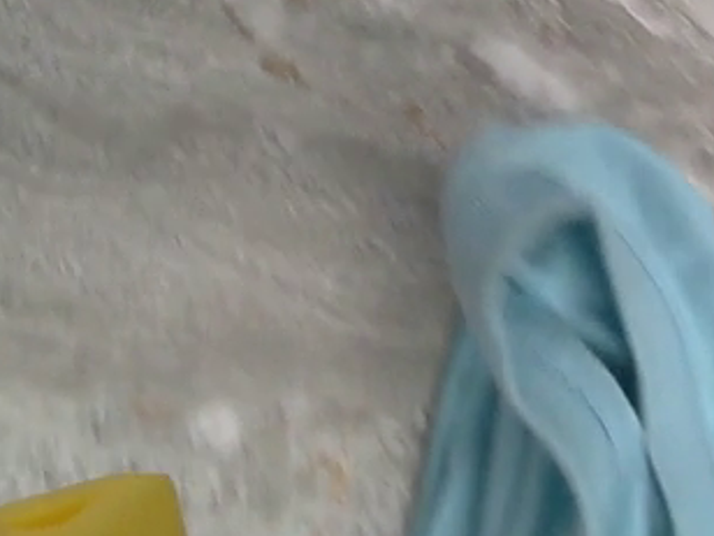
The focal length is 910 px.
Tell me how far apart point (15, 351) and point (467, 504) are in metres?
0.099

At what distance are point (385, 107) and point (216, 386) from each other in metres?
0.075

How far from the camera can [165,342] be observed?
203 mm

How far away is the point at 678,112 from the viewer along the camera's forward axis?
24.0 centimetres

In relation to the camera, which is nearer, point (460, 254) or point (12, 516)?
point (12, 516)

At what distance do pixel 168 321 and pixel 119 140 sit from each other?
41mm

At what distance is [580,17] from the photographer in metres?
0.236

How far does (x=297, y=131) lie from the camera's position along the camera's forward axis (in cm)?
21.5

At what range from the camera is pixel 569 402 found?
7.21 inches

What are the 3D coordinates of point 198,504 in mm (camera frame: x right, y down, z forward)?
(-32, 48, 201)

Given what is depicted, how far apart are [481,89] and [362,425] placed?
8.7cm

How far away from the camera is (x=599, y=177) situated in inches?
7.21

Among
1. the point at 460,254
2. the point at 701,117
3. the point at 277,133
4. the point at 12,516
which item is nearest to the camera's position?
the point at 12,516

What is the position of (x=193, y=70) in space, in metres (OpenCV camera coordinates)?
(-0.036, -0.045, 0.212)

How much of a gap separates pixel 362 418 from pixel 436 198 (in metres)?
0.054

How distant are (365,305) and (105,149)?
0.216 feet

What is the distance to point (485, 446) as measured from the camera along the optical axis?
0.658 ft

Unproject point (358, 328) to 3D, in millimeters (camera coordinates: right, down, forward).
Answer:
(1, 13, 213)

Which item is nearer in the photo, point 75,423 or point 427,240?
point 75,423

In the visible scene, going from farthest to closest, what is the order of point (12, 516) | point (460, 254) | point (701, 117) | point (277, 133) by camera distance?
point (701, 117) > point (277, 133) > point (460, 254) > point (12, 516)

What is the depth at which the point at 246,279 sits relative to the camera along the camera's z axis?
0.685 ft

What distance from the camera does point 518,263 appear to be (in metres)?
0.182
